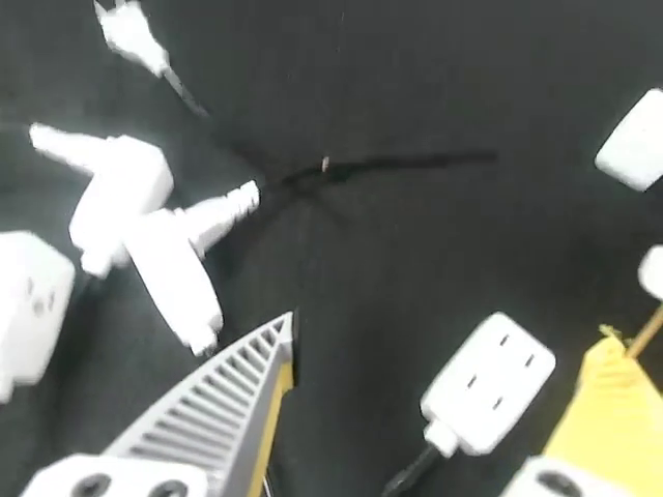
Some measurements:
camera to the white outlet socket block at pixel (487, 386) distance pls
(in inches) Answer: 6.9 inches.
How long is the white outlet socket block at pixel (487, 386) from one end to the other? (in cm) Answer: Looks like 6.1 centimeters.
